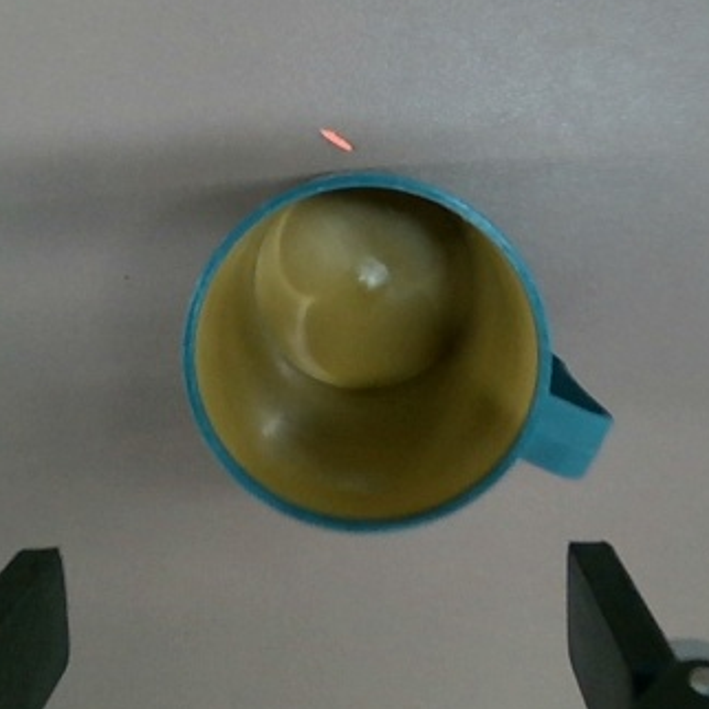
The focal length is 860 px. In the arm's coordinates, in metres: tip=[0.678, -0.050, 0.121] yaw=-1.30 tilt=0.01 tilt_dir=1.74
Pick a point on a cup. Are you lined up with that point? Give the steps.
Cup: at (371, 366)
Spot straight below the gripper: (341, 387)
Error right in the image ≈ 0.010 m
Error up in the image ≈ 0.006 m
Image right, in the arm's axes = (cos(yaw), sin(yaw)) = (cos(-1.30), sin(-1.30)) = (0.267, -0.964)
Image up, in the arm's axes = (-sin(yaw), cos(yaw)) = (0.964, 0.267)
Move = error right · image right + error up · image up = 0.010 · (0.267, -0.964) + 0.006 · (0.964, 0.267) = (0.008, -0.008) m
Goal = tip + move = (0.678, -0.050) + (0.008, -0.008) = (0.686, -0.058) m
Length of the move = √(0.008² + (-0.008)²) = 0.011 m
Lined up (within 0.02 m)? 0.011 < 0.02, so yes
